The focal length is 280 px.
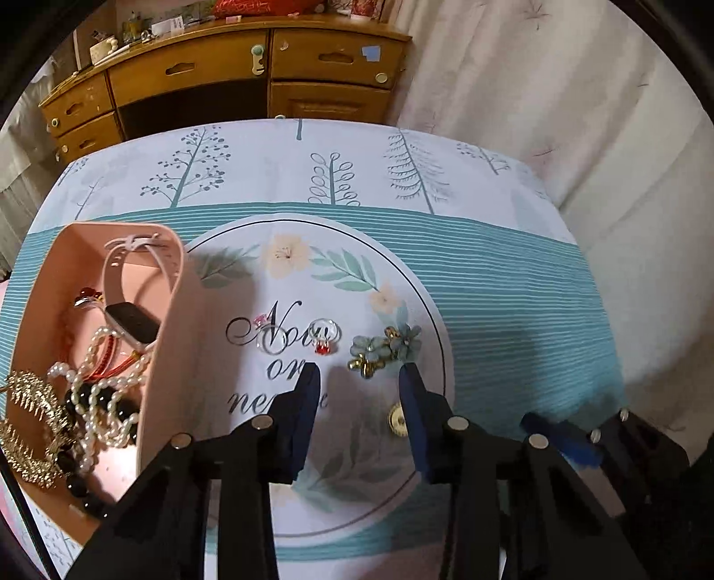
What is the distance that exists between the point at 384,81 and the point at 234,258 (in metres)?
0.71

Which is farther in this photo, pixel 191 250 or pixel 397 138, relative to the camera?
pixel 397 138

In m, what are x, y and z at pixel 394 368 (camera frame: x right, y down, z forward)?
(0.022, 0.037, 0.151)

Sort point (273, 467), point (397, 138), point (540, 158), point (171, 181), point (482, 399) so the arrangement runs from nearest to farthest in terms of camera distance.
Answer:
1. point (273, 467)
2. point (482, 399)
3. point (171, 181)
4. point (397, 138)
5. point (540, 158)

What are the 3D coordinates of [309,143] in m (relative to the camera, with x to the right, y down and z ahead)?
(-0.043, -0.150, 0.225)

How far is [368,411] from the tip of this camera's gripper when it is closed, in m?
0.03

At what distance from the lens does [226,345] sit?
139 millimetres

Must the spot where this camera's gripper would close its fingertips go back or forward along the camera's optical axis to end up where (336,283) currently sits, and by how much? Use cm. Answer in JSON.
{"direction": "forward", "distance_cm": 3.7}

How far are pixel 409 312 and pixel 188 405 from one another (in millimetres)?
140

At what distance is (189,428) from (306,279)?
0.11 m

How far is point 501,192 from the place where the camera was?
0.25 meters

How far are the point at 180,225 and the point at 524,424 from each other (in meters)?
0.28

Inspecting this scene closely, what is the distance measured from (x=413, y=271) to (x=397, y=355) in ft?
0.20

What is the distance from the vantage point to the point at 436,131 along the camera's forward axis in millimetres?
439

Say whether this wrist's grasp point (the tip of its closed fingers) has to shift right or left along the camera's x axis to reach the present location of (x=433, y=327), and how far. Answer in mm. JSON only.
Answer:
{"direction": "right", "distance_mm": 49}

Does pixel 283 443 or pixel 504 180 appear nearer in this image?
pixel 283 443

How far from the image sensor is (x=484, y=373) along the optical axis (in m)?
0.16

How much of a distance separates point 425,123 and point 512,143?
23.4 centimetres

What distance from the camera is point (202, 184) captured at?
0.18 metres

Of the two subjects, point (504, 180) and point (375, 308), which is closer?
point (375, 308)

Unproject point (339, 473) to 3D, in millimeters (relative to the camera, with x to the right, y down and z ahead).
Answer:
(-8, 88, 122)

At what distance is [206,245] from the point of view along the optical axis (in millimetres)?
162

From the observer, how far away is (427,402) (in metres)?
0.09

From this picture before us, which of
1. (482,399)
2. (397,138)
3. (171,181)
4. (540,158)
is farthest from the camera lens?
(540,158)

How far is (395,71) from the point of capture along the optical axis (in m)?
0.53

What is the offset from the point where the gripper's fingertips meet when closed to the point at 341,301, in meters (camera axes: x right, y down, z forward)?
(-0.008, -0.036, 0.033)

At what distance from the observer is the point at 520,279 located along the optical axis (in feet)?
0.66
